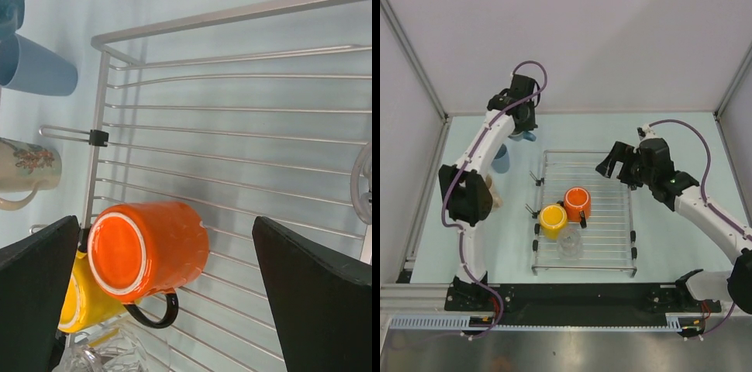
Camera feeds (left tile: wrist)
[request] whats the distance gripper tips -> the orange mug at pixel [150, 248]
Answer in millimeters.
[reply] 95 mm
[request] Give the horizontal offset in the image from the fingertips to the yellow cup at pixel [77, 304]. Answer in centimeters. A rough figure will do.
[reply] left 8 cm
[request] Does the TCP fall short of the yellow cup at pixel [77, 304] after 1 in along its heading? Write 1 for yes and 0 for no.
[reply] 0
